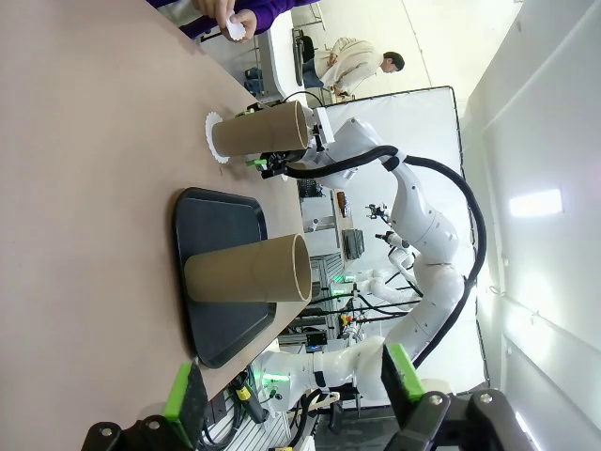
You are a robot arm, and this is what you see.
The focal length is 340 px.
What are the coordinates, in mm, of the cup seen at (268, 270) in a camera-centered frame with axes x right, y up, z backward?
(-30, -42, -384)

